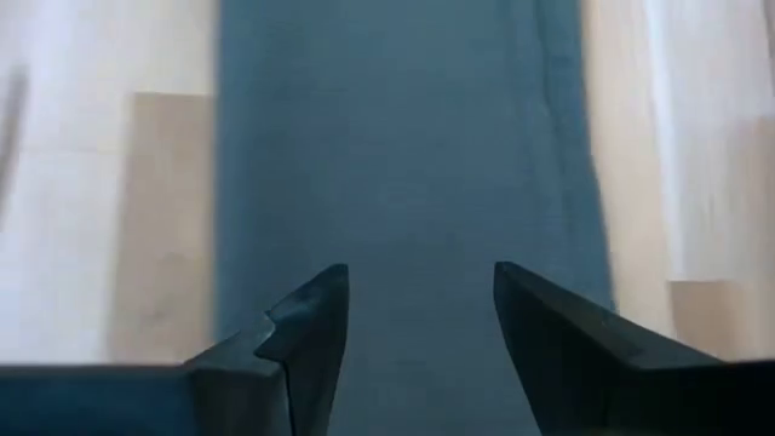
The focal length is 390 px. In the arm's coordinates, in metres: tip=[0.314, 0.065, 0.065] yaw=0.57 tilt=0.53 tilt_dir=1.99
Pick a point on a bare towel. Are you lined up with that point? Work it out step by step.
Bare towel: pixel (400, 144)
Where the gripper would land: (397, 286)
Gap right in the picture ≈ 0.001 m
Gap up in the picture ≈ 0.067 m
Picture right, in the arm's axes = (cos(yaw), sin(yaw)) = (cos(0.57), sin(0.57)) = (0.842, 0.540)
Picture up, in the arm's axes = (-sin(yaw), cos(yaw)) = (-0.540, 0.842)
Move = gap right × picture right + gap up × picture up = 0.001 × (0.842, 0.540) + 0.067 × (-0.540, 0.842) = (-0.035, 0.057) m
Target = tip + move = (0.314, 0.065) + (-0.035, 0.057) = (0.279, 0.122) m
Distance to move = √((-0.035)² + 0.057²) = 0.067 m
Lined up (within 0.02 m)? 0.067 ≥ 0.02, so no
